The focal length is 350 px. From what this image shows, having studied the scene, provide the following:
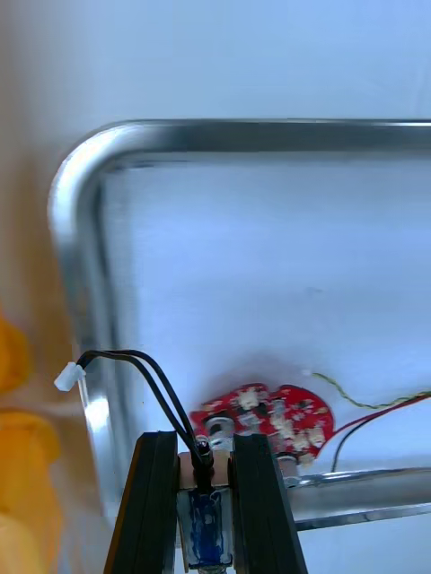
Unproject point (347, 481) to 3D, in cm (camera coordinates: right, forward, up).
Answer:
(10.3, 25.8, -15.0)

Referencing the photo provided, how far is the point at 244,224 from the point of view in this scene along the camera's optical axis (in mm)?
180

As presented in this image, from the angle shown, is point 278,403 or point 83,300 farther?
point 278,403

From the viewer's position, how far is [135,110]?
0.514 ft

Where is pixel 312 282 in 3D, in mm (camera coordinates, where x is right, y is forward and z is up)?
(59, 197, -2)

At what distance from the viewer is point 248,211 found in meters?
0.177

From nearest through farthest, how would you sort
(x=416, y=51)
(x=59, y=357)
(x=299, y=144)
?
(x=299, y=144) → (x=416, y=51) → (x=59, y=357)

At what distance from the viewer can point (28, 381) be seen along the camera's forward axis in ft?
0.658

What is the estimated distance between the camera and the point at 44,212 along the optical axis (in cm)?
16.8

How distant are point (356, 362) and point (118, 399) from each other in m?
0.147

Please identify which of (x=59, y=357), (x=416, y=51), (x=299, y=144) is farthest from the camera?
(x=59, y=357)

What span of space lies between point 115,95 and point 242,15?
6.4 centimetres

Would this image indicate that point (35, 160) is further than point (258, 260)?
No

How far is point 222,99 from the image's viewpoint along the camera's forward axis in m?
0.159

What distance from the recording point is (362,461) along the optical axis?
10.23 inches

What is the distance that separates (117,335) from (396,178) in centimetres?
16.7

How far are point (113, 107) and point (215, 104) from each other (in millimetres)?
45

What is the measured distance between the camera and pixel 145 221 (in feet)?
0.566

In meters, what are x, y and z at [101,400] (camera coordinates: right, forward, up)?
(-0.053, 0.179, -0.062)

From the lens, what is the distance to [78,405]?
8.36 inches

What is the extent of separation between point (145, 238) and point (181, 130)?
0.196 ft

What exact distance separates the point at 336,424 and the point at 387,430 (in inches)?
1.63

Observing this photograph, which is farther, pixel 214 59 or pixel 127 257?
pixel 127 257
